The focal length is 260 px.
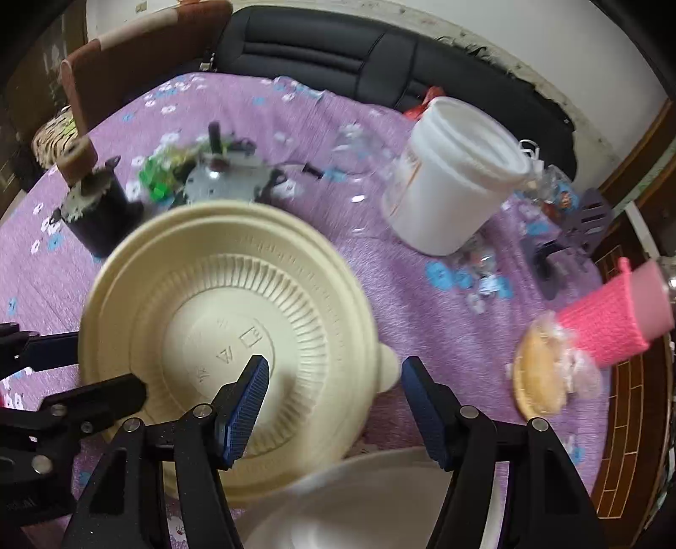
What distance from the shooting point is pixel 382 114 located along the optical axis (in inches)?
11.07

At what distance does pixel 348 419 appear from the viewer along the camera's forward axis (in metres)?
0.10

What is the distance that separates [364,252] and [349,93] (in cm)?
101.5

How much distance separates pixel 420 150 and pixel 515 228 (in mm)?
194

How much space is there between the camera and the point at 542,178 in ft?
1.94

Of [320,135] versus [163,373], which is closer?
[163,373]

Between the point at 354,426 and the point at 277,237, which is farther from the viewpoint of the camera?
the point at 277,237

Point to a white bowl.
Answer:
(372, 507)

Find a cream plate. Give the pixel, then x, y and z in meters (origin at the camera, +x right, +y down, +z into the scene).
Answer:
(228, 338), at (-0.062, 0.028, 0.142)

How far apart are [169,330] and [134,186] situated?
0.17m

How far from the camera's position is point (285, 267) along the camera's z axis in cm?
13.7

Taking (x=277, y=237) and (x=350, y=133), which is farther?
(x=350, y=133)

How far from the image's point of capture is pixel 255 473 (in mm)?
101

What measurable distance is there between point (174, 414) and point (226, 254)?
99mm

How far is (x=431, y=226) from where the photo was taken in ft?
0.58

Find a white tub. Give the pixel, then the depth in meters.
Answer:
(452,178), 0.134 meters

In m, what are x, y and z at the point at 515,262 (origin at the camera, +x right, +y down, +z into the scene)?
(0.192, -0.031, 0.225)

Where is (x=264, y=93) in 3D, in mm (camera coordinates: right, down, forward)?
(-97, -276, 276)

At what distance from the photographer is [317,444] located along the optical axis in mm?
108

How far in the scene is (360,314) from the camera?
12.0 centimetres
